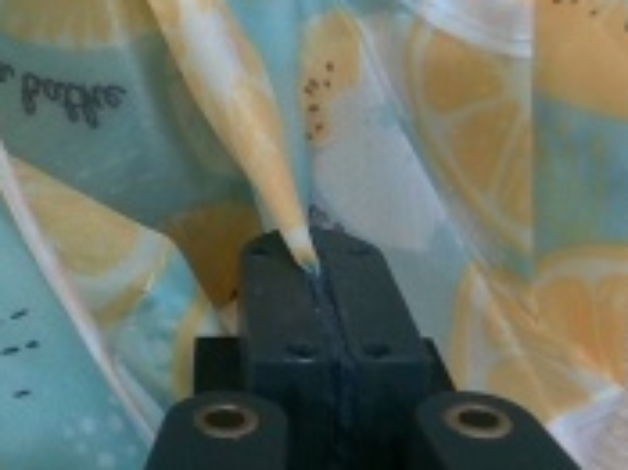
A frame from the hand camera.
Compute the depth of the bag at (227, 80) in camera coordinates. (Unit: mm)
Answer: Estimated at 110 millimetres.
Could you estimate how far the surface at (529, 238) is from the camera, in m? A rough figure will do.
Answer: Approximately 0.11 metres.
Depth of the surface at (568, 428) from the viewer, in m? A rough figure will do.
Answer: I'd say 0.10 metres.
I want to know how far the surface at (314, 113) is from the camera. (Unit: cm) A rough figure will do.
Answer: Roughly 12 centimetres.
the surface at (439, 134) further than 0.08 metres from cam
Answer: yes
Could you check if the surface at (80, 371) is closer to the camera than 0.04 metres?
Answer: no
